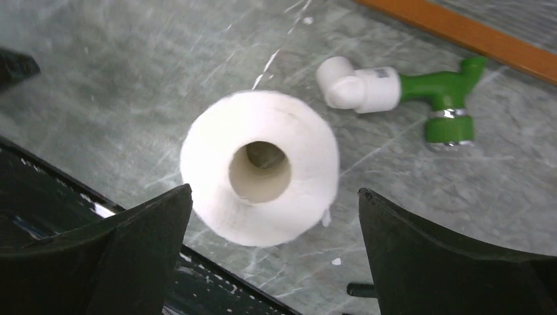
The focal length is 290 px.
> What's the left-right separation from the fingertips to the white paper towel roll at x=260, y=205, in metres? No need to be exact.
Left: 0.01m.
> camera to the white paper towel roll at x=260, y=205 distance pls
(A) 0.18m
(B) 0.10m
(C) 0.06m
(A)
